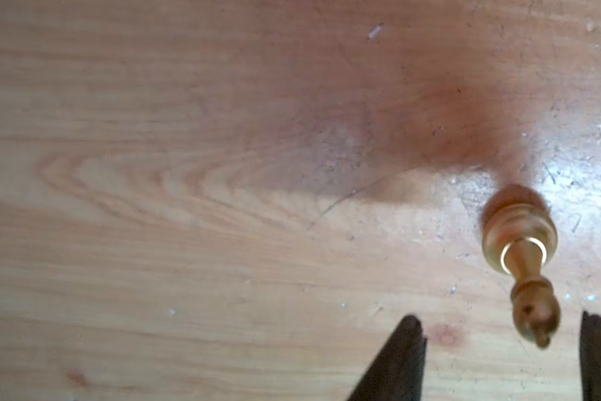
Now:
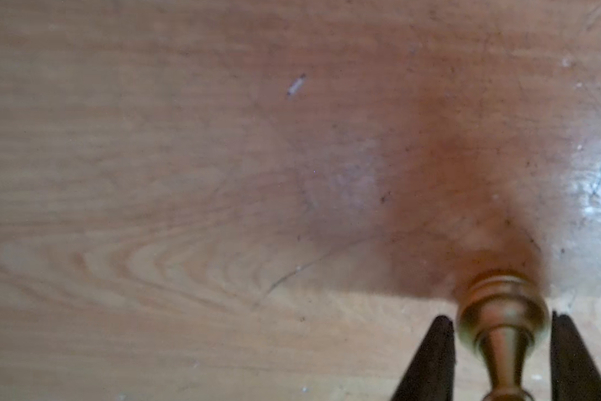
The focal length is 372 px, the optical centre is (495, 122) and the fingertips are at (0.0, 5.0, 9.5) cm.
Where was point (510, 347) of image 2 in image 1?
[533, 252]
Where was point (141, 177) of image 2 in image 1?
[227, 103]
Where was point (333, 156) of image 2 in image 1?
[397, 93]
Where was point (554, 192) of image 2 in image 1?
[570, 133]
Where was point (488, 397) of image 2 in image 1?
[517, 285]
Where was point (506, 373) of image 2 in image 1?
[530, 267]
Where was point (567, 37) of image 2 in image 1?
[591, 7]
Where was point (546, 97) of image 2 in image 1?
[571, 54]
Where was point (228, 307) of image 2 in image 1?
[287, 226]
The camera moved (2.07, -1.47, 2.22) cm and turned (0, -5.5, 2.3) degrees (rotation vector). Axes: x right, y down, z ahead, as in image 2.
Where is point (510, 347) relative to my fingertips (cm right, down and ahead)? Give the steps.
Same point in image 1: (533, 252)
Lens distortion: small
Corrected for the turn = (533, 252) rotated by (0, 5.5, -2.3) degrees = (575, 252)
Shift in y = 252 - 347 = -95 px
Pixels from centre = 252 - 122 = 130 px
Depth = (focal length · move down - pixels from centre · move ahead) / shift = (372 · (-1.47) - 130 · 2.22) / (-95) = (-546.84 - 288.6) / (-95) = -835.44 / (-95) = 8.8 cm
Right of the camera ≈ 0.3 cm
Down from the camera ≈ 5.0 cm
From the fingertips = (right, down, depth) - fingertips = (0.3, 5.0, 8.8) - (0.0, 5.0, 9.5) = (0.3, 0.0, -0.7) cm
Between the fingers? yes
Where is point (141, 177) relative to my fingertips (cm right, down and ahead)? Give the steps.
Same point in image 1: (227, 103)
Lens distortion: small
Corrected for the turn = (227, 103) rotated by (0, 5.5, -2.3) degrees = (277, 114)
Shift in x = 277 - 141 = 136 px
Pixels from centre = 277 - 495 = -218 px
Depth = (focal length · move right - pixels from centre · move ahead) / shift = (372 · 2.07 - (-218) · 2.22) / 136 = (770.04 - (-483.96)) / 136 = 1254 / 136 = 9.2 cm
Right of the camera = (x - centre x) · depth / focal length = (141 - 495) · 9.2 / 372 = -8.8 cm
Down from the camera = (y - centre y) · depth / focal length = (177 - 122) · 9.2 / 372 = 1.4 cm
From the fingertips = (right, down, depth) - fingertips = (-8.8, 1.4, 9.2) - (0.0, 5.0, 9.5) = (-8.8, -3.6, -0.3) cm
Between the fingers? no
